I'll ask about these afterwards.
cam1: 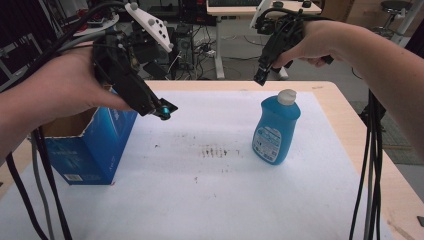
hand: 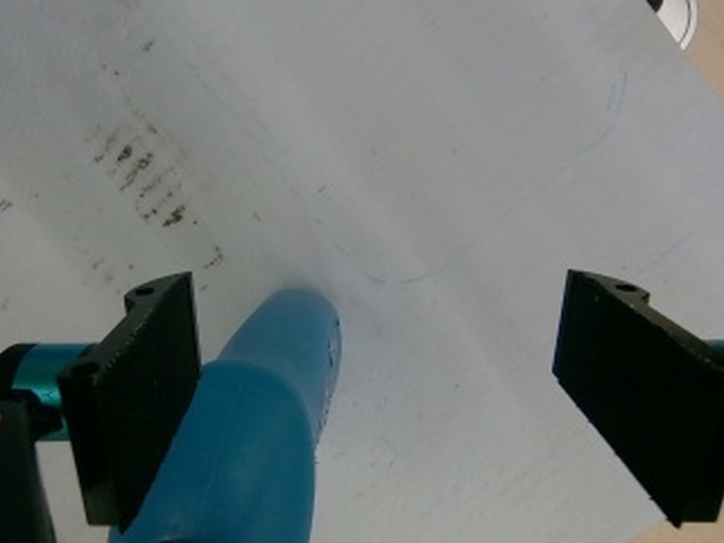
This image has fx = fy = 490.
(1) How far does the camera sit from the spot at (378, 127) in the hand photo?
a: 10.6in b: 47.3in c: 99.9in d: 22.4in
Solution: a
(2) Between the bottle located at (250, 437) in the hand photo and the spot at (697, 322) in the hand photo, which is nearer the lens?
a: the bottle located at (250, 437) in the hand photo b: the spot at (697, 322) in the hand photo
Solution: a
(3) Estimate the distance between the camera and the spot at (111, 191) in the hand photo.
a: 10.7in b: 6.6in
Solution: a
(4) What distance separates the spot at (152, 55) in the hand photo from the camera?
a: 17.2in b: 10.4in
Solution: b
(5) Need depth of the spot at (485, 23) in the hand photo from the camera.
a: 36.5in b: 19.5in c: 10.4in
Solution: c
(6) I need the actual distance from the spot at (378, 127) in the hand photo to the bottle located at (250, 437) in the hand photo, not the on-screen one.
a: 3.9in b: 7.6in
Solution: b
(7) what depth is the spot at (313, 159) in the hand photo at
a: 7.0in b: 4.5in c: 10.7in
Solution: c
